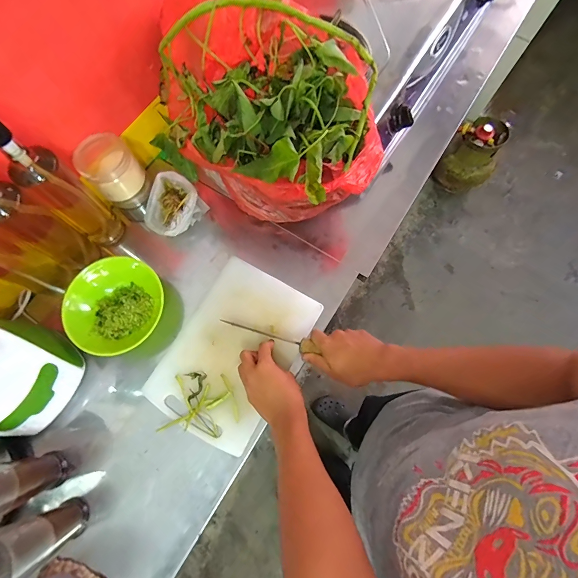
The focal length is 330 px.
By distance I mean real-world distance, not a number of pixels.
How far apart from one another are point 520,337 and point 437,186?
732 millimetres

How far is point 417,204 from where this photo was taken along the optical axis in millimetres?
1456

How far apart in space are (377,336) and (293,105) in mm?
1133

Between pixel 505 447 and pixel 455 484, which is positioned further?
pixel 455 484

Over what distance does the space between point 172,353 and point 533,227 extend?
5.265ft

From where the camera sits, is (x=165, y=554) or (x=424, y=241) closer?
(x=165, y=554)

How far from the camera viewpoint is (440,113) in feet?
2.48

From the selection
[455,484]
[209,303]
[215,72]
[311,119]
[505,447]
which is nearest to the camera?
[505,447]

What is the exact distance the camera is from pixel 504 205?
4.855ft

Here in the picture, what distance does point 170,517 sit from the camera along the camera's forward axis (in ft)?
1.76

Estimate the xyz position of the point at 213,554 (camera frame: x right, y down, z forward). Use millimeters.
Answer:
(-264, 923, 1147)

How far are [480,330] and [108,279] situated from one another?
1.36m

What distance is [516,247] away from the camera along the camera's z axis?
1456mm

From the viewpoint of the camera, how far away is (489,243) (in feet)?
4.80

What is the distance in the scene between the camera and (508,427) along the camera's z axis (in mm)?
300

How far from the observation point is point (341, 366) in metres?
0.51

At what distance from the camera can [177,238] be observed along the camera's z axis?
26.32 inches

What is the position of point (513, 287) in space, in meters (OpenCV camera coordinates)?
(0.961, -0.008, 1.410)

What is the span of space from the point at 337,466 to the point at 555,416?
1106mm

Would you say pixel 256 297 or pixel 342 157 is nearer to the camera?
pixel 342 157

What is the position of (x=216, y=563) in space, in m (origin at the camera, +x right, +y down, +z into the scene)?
(-0.250, 0.950, 1.140)

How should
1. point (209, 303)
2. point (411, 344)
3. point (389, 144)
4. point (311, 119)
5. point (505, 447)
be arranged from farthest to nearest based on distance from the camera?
1. point (411, 344)
2. point (389, 144)
3. point (209, 303)
4. point (311, 119)
5. point (505, 447)

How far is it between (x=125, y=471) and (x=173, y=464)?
83mm
